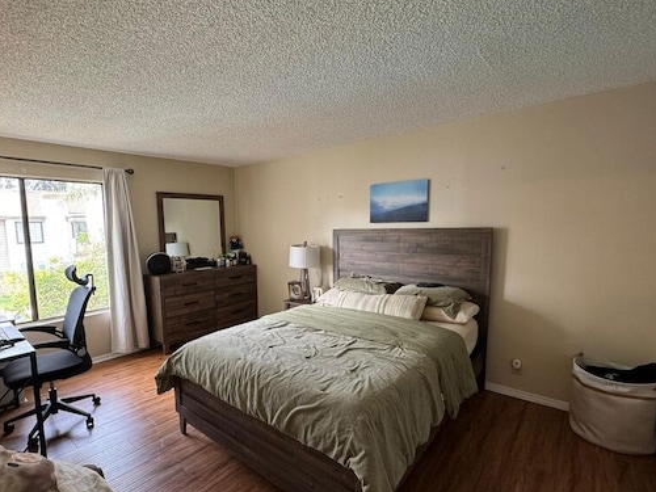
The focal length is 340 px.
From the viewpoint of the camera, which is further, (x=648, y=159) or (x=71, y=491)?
(x=648, y=159)

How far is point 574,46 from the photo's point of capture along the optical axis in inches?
77.3

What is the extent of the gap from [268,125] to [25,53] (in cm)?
172

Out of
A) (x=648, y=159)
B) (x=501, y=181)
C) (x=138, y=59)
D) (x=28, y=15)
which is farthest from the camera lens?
(x=501, y=181)

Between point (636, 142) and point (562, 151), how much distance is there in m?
0.39

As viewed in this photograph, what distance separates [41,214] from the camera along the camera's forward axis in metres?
3.21

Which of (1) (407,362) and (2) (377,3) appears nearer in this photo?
(2) (377,3)

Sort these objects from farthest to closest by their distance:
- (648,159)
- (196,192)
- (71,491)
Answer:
(196,192), (648,159), (71,491)

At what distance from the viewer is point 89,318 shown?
351 cm

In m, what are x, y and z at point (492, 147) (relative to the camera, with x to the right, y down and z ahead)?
(1.34, -0.81, 3.09)

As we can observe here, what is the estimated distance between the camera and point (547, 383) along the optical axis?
9.52 feet

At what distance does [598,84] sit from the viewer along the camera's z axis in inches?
99.6

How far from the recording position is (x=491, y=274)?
3.10m

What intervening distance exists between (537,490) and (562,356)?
3.93 feet

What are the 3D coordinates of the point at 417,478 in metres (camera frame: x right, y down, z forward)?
(0.51, 1.37, 2.02)

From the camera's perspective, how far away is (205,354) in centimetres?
214

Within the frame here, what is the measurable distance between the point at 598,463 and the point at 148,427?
2.99m

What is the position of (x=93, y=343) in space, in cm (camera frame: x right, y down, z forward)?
(-264, 110, 353)

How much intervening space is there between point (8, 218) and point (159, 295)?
159 cm

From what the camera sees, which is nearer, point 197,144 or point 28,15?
point 28,15

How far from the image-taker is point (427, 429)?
186cm

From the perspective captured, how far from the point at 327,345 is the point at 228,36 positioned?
1826mm

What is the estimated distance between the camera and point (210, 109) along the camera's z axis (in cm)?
255
